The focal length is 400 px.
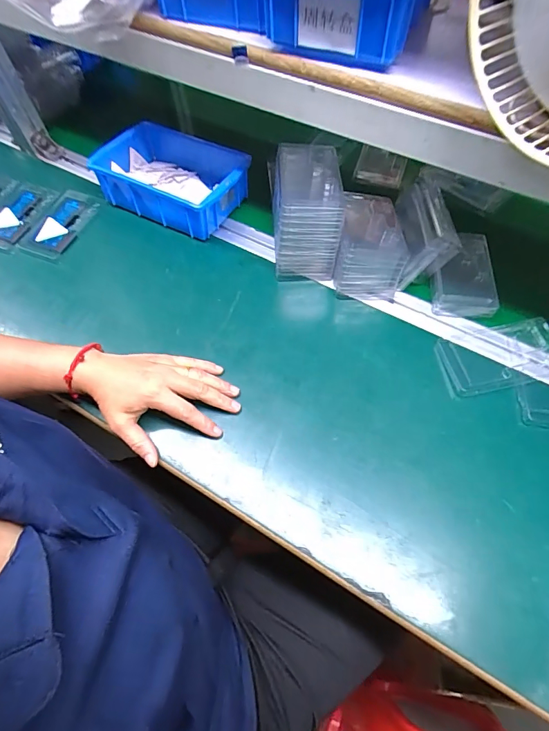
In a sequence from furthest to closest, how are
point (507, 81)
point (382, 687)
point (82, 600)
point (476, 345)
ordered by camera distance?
point (382, 687) → point (476, 345) → point (507, 81) → point (82, 600)

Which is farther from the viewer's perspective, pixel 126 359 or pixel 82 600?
pixel 126 359

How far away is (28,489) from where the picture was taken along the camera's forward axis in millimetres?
218

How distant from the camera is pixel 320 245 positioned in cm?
48.7

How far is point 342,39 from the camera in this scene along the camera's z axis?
34.3 centimetres

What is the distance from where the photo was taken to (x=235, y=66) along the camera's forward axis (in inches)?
16.13

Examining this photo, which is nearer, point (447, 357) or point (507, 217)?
point (447, 357)

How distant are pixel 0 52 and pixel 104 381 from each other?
1.767 feet

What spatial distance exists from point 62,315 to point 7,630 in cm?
44.4

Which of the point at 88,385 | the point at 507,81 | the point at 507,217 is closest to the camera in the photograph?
the point at 507,81

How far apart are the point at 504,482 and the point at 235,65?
1.642 feet

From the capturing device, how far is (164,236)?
0.592 metres

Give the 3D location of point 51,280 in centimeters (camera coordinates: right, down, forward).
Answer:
(-31.0, -11.8, 56.2)

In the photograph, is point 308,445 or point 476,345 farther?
point 476,345

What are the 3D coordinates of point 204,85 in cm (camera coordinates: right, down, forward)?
(-7.8, -31.4, 45.3)

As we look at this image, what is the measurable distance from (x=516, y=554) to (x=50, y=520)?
39.2cm

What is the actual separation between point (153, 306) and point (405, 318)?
328mm

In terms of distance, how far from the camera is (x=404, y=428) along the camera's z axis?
1.426 feet

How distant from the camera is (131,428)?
422mm

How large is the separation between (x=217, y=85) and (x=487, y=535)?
54.1 cm

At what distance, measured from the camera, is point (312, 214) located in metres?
0.450

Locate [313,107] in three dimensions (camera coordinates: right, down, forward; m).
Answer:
(0.038, -0.252, 0.395)

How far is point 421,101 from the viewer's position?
33.3 cm
